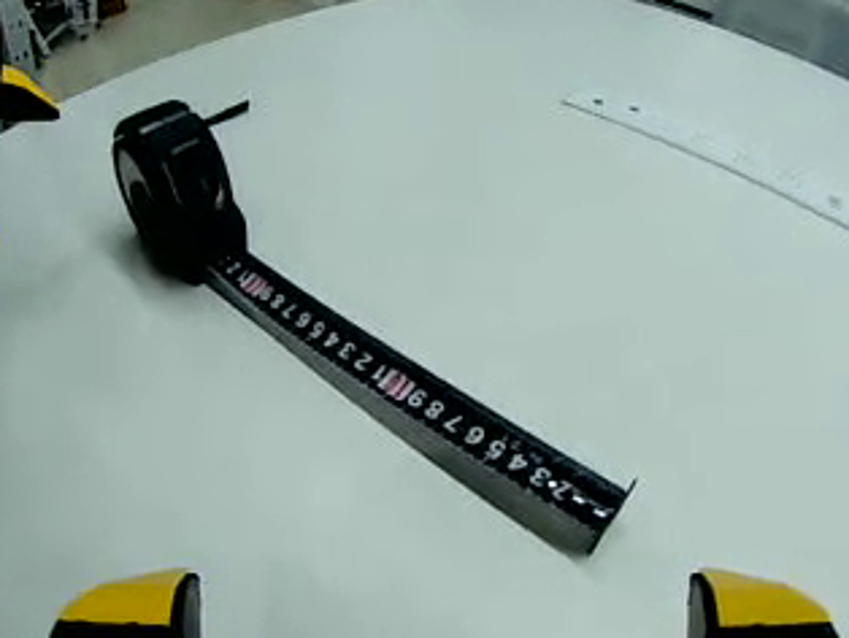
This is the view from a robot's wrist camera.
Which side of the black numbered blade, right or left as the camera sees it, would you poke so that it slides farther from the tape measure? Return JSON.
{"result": "left"}

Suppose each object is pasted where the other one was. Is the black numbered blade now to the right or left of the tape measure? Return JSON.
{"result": "left"}

